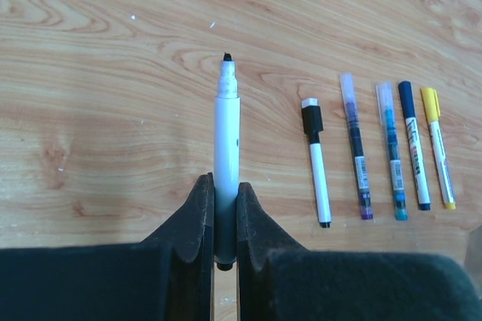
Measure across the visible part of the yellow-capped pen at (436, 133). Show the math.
Actual size ≈ 13.9 cm
Endpoints: (428, 88), (451, 208)
Size in the image = √((451 - 428)² + (208 - 88)²) = 122 px
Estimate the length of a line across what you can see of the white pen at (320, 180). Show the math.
Actual size ≈ 11.1 cm
Endpoints: (309, 98), (327, 227)
Size in the image = √((327 - 309)² + (227 - 98)²) = 130 px
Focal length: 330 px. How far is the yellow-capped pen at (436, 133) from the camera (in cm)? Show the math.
Depth = focal length · actual size / size in the image = 330 · 13.9 / 122 = 37.6 cm
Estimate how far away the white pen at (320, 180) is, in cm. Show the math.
Depth = focal length · actual size / size in the image = 330 · 11.1 / 130 = 28.2 cm
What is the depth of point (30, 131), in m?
0.20
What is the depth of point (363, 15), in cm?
37.1
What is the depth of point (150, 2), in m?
0.25
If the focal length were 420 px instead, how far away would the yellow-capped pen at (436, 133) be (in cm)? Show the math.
Depth = focal length · actual size / size in the image = 420 · 13.9 / 122 = 47.9 cm
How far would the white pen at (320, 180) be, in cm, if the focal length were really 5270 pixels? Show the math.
Depth = focal length · actual size / size in the image = 5270 · 11.1 / 130 = 450.0 cm
